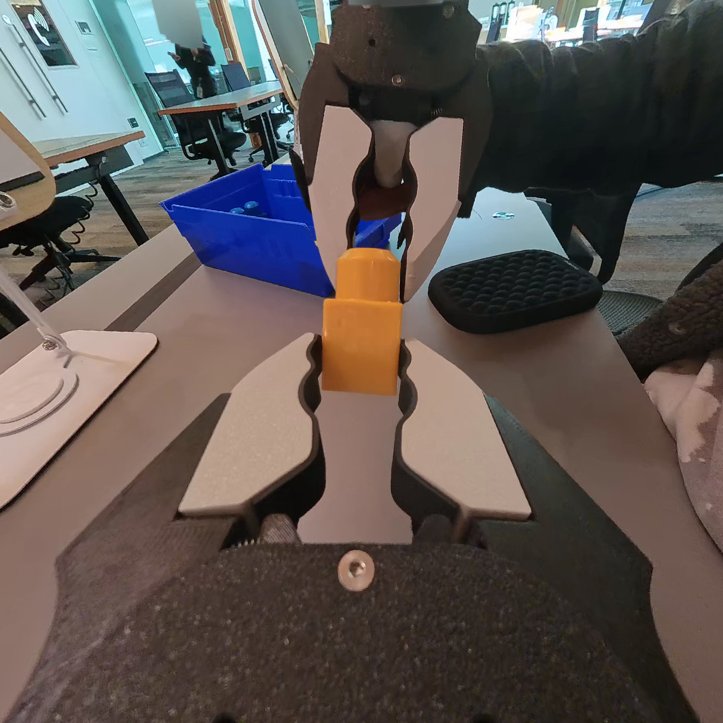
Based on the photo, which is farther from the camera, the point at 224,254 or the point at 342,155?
the point at 224,254

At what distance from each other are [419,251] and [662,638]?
0.765 ft

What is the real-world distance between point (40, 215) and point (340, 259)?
2.412 m

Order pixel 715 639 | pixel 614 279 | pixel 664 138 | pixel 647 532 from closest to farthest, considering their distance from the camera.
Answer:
1. pixel 715 639
2. pixel 647 532
3. pixel 664 138
4. pixel 614 279

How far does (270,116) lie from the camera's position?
151.13 inches

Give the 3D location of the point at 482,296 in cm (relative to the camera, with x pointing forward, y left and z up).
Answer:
(33.8, -13.6, 7.2)

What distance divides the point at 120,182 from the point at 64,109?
0.938m

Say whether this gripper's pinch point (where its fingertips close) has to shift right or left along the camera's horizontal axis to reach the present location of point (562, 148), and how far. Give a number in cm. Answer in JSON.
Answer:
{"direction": "right", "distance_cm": 17.1}

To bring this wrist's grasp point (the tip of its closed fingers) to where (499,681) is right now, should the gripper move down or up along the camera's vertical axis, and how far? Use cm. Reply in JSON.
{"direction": "down", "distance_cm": 5.0}

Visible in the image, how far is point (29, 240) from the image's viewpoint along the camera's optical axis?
1731 mm

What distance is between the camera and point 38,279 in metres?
2.185

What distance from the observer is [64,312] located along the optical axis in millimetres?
451

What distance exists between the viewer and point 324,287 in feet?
1.284

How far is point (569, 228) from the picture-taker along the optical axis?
0.803 metres

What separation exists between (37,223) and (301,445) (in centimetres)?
244.7

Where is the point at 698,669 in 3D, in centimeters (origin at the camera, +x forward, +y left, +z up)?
(14.7, -16.3, -14.9)

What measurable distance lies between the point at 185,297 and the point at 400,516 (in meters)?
0.424

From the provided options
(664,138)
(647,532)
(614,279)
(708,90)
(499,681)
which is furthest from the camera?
(614,279)

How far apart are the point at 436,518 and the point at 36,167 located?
1.501 feet

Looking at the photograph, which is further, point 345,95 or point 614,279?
point 614,279

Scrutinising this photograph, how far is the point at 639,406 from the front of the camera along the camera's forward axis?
0.815ft

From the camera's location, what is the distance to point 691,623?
0.158 meters

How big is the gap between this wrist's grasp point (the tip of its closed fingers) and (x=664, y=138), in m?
0.331

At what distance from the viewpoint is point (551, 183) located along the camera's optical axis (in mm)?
285

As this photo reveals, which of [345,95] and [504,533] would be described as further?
[345,95]

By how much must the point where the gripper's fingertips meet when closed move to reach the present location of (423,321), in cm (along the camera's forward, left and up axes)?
(21.1, -7.3, 3.7)

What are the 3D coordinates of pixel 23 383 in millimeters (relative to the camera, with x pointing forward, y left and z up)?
(331, 369, -24)
